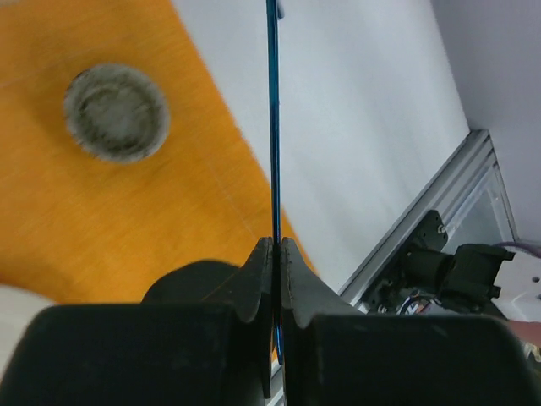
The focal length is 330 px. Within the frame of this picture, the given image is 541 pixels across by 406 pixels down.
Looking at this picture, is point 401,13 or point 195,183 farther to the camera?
point 401,13

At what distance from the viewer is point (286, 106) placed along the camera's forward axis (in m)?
0.363

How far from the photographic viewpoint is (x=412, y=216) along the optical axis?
1.659 ft

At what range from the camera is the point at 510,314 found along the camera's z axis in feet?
1.182

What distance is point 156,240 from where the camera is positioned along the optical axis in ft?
0.972

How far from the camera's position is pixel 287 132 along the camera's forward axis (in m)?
0.367

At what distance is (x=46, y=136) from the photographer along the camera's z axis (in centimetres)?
24.5

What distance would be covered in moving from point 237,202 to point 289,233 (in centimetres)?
7.8

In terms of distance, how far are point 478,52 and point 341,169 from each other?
0.343m

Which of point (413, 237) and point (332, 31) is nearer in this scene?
point (332, 31)

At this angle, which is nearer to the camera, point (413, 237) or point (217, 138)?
point (217, 138)

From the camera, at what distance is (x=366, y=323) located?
3.3cm

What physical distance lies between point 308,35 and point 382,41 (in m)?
0.130

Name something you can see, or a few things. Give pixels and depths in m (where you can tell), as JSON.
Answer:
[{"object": "blue fork", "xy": [273, 127]}, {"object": "small speckled cup", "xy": [116, 112], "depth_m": 0.266}]

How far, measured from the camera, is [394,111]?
46.5 cm

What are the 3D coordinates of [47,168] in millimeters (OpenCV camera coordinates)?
(-172, -26, 247)

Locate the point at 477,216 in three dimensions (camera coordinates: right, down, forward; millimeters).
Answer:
(384, 25, 620)

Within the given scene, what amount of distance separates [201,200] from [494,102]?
1.809 feet
